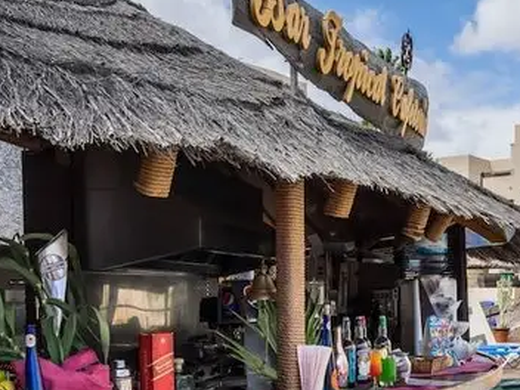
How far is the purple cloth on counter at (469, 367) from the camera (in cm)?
470.7
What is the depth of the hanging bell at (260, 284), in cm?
401.2
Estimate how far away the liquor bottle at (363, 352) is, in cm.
359.4
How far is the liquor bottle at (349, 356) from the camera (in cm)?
351.0
